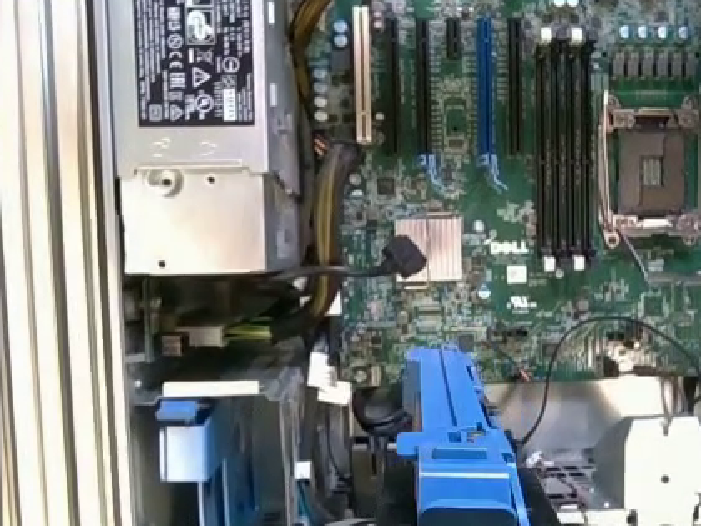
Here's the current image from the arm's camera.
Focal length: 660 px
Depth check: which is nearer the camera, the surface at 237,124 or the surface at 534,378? The surface at 237,124
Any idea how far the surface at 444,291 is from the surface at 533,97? 0.145 metres
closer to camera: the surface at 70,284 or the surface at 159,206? The surface at 159,206
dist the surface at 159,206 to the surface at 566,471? 0.316 metres
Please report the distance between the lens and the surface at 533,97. 0.446 metres
